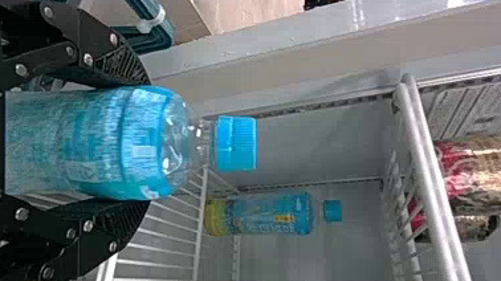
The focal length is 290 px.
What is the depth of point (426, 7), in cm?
21.0
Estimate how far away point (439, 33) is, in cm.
22.0
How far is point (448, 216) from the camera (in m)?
0.19
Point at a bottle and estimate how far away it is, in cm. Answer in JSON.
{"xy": [115, 143], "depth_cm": 13.9}
